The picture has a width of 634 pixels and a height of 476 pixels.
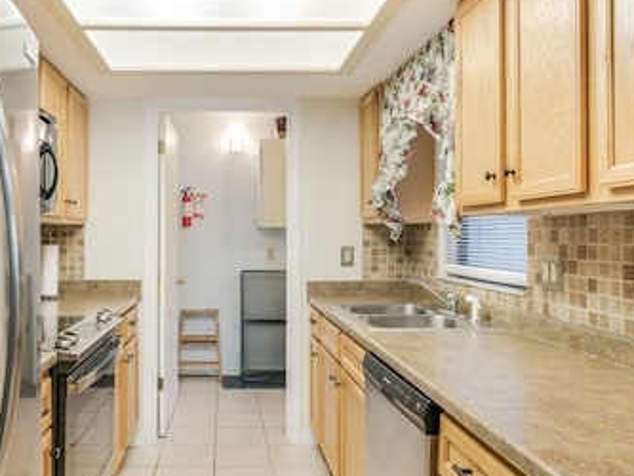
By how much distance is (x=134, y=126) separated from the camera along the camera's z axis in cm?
322

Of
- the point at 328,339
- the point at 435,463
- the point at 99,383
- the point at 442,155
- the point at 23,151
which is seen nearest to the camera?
the point at 23,151

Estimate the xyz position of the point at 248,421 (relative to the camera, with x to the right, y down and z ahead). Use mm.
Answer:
(-495, 1276, 3657)

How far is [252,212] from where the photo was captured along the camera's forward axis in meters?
4.81

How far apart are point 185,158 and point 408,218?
2.38 metres

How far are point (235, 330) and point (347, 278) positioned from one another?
1.72 m

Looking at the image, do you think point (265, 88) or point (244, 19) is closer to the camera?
point (244, 19)

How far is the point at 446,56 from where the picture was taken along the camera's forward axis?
2.28m

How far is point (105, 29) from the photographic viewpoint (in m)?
2.05

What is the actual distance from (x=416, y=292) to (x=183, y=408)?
189 centimetres

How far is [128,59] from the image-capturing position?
2.54 meters

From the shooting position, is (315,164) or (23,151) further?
(315,164)

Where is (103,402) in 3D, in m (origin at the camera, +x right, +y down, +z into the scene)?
(-0.84, 0.65, 1.96)

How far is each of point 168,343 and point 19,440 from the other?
2.47 meters

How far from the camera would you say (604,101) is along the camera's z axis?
1342 mm

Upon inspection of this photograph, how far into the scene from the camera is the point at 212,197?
186 inches

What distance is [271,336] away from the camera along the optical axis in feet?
15.6

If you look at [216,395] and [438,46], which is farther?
[216,395]

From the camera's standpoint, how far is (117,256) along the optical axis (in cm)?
319

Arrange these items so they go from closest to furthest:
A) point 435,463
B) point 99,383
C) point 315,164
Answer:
1. point 435,463
2. point 99,383
3. point 315,164

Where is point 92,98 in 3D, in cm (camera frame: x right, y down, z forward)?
(-141, -88, 313)

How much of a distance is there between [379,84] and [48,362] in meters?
2.38

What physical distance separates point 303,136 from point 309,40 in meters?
1.00
